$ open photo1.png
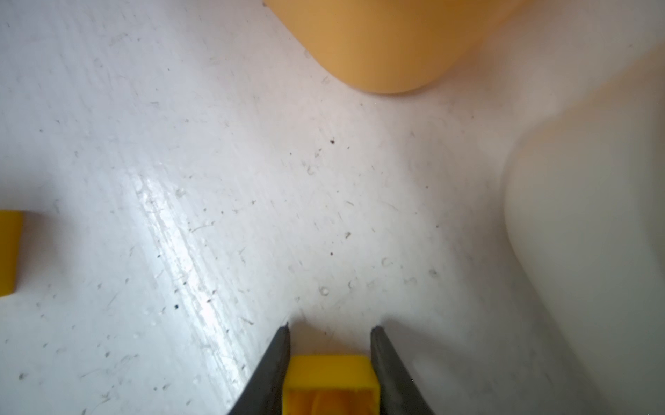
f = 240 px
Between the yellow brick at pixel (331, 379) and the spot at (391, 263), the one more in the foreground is the yellow brick at pixel (331, 379).
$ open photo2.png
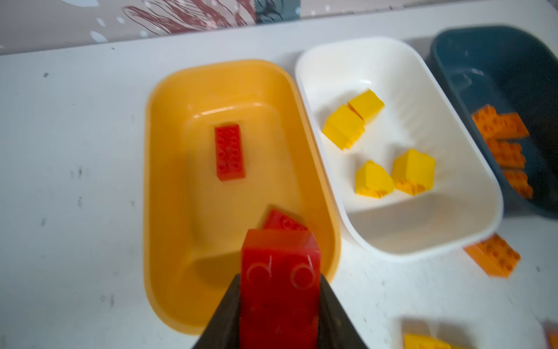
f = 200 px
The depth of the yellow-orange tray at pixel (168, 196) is 20.3cm.
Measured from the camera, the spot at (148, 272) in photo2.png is 15.2cm away.
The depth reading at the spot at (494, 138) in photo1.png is 11.0cm.
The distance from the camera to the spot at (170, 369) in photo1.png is 9.4cm.
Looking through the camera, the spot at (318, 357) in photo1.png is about 9.1cm away.
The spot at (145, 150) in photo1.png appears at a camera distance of 9.8cm.
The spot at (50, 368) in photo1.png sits 9.0cm from the camera.
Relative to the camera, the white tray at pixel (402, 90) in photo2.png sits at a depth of 27.1cm.
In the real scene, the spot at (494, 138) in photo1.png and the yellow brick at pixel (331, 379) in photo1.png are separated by 11.7cm, point to point.
